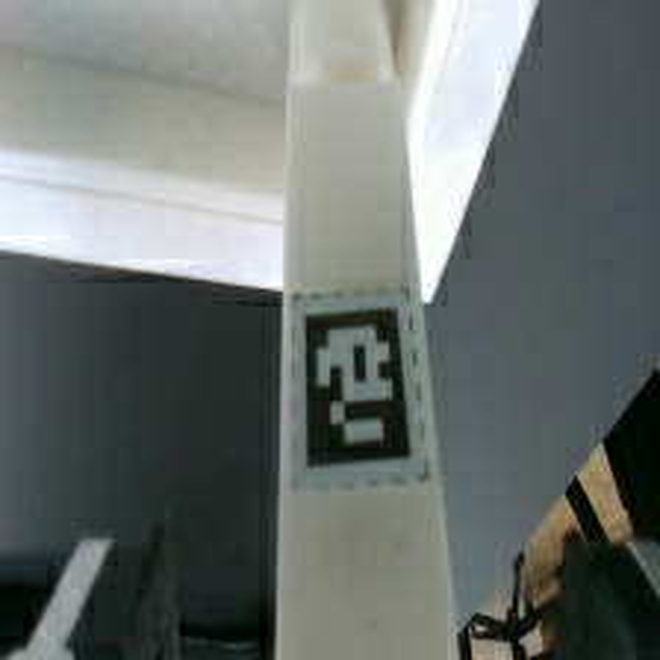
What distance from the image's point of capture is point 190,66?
6.19 inches

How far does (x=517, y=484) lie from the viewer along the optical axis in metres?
0.334

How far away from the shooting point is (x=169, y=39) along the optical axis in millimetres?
152

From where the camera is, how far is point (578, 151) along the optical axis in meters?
0.189

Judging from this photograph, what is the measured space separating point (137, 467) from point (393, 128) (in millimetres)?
239

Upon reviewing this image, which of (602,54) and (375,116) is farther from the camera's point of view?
(602,54)

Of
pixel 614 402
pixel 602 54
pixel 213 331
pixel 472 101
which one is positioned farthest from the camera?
pixel 614 402

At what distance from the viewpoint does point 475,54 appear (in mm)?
129

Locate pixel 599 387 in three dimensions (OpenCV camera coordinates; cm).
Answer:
(15.7, 2.1, 27.7)

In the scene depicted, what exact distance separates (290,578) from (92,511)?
0.950 ft

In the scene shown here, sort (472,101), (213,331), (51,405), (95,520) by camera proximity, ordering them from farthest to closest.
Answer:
(95,520) → (51,405) → (213,331) → (472,101)

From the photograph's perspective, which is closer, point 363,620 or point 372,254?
point 363,620

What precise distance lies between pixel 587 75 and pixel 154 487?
275 millimetres

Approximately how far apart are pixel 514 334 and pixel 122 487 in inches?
9.74

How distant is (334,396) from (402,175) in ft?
0.124

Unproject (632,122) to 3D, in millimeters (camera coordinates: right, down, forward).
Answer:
(116, -45, 183)

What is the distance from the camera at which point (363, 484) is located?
0.086 metres

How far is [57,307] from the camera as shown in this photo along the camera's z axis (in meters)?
0.218

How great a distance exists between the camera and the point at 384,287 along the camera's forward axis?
0.100 meters

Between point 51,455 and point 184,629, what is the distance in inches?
8.15

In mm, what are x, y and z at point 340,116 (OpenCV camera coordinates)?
(1, -30, 117)

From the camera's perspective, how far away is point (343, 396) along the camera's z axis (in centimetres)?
9.2

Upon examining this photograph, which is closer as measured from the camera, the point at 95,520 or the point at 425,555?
the point at 425,555
